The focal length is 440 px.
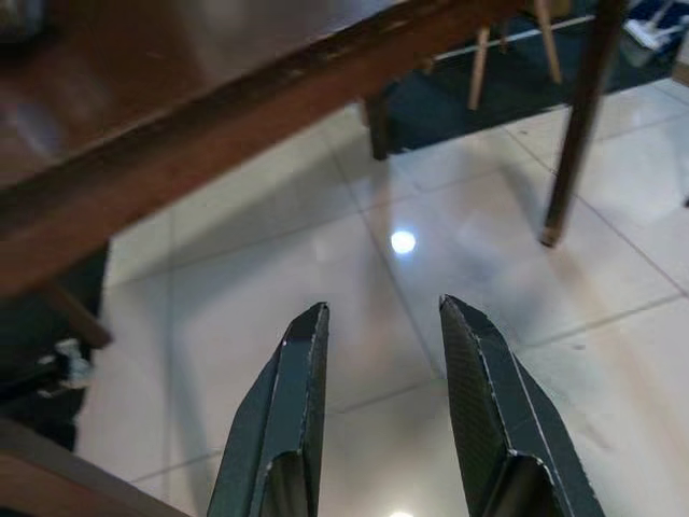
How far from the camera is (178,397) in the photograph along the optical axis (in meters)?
0.901

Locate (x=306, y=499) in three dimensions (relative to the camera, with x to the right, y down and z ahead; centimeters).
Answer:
(-0.7, 4.1, 7.2)

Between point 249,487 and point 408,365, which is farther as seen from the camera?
point 408,365

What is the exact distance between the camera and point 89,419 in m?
0.900

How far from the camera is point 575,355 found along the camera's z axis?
2.721 ft

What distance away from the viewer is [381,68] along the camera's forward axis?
370mm

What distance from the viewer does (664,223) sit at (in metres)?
1.002

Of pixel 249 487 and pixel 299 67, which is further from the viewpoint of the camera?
pixel 299 67

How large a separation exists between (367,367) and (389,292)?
0.637ft

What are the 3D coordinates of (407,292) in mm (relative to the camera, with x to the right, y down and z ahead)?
(133, 87, 994)

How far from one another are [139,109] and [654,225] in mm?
1116

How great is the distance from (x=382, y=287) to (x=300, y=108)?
0.712m

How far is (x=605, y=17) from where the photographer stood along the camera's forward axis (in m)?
0.662

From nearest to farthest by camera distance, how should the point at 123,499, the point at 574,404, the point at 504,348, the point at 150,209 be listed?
the point at 504,348
the point at 150,209
the point at 123,499
the point at 574,404

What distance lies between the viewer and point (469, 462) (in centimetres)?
8.2

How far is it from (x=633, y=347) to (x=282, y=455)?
0.946 metres

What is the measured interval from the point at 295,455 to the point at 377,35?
0.345 meters

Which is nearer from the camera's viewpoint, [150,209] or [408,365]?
[150,209]

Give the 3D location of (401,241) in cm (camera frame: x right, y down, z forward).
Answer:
(13.2, -3.3, 110.7)

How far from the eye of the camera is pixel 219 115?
11.65 inches

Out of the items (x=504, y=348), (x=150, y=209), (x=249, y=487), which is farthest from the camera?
(x=150, y=209)

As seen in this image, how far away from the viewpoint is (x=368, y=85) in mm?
373

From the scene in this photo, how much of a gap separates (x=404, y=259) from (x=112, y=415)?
2.397 ft
